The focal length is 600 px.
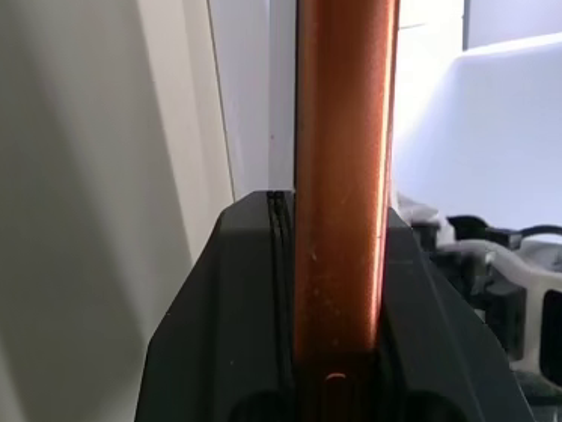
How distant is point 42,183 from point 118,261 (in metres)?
0.029

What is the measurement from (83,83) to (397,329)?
0.090 metres

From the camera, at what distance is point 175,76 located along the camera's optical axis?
172 mm

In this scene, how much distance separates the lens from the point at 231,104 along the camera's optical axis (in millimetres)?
211

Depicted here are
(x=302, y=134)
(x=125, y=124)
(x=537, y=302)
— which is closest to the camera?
(x=302, y=134)

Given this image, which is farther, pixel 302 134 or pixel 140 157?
pixel 140 157

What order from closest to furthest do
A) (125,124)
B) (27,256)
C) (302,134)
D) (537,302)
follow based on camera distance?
(302,134) → (27,256) → (125,124) → (537,302)

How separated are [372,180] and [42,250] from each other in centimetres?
7.0

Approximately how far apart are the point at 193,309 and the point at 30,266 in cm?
4.9

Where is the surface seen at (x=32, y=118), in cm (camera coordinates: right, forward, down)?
(-4.6, 10.7, -1.7)

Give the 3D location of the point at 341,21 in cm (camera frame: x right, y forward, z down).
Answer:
(0.6, 5.9, -1.9)

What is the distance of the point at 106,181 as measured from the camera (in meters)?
0.129

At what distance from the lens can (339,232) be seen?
6.2 centimetres

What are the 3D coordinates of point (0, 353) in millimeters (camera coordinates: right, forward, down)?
(-45, 94, 23)

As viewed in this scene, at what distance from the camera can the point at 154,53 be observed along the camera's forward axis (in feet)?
0.523

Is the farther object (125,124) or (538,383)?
(538,383)

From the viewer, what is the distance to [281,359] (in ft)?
0.202

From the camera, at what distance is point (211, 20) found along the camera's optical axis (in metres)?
0.207

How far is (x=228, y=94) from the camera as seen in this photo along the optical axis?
8.29 inches

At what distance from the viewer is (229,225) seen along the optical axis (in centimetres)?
8.1

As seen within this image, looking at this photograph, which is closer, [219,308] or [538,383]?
[219,308]

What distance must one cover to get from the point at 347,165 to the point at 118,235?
0.083 metres
